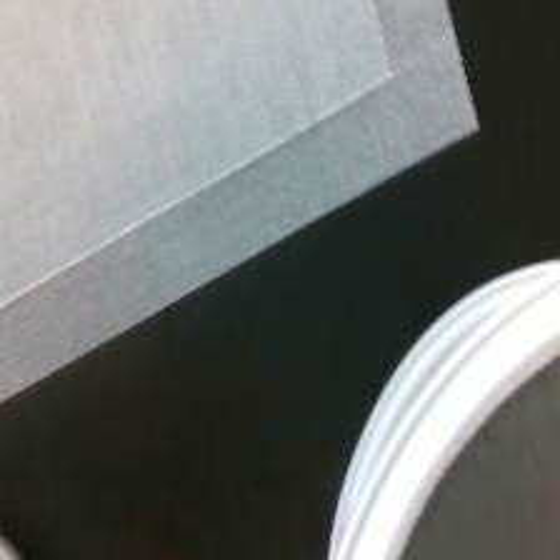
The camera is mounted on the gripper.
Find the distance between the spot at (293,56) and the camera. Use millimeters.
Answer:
416 mm
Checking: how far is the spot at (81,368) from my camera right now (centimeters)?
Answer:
42.1 cm
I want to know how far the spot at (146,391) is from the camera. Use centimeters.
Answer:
41.5 cm
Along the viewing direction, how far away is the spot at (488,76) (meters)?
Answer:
0.402 m
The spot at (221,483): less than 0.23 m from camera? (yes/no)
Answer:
no
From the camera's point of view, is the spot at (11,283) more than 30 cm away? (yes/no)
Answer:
yes
